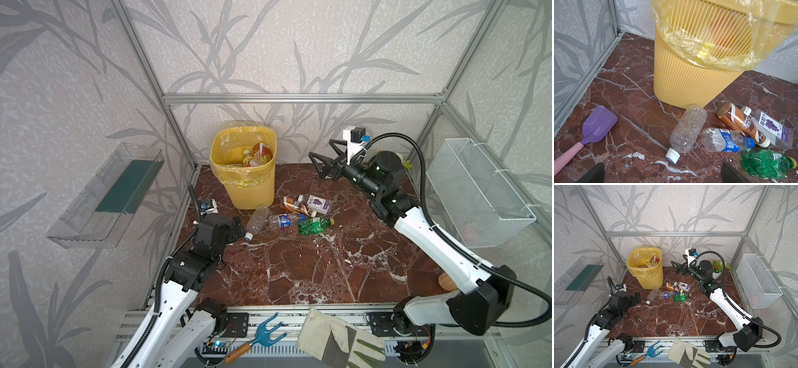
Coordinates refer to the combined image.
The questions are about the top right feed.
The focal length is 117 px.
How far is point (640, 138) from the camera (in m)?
0.33
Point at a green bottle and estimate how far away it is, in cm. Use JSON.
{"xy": [764, 163], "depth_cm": 29.9}
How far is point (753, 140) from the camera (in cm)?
34.7
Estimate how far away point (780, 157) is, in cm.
32.4
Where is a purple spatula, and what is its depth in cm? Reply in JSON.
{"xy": [599, 124], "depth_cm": 31.3}
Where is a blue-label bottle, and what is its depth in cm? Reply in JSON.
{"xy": [725, 139], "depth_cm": 31.6}
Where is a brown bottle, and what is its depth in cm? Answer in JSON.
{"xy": [740, 124], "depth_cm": 34.6}
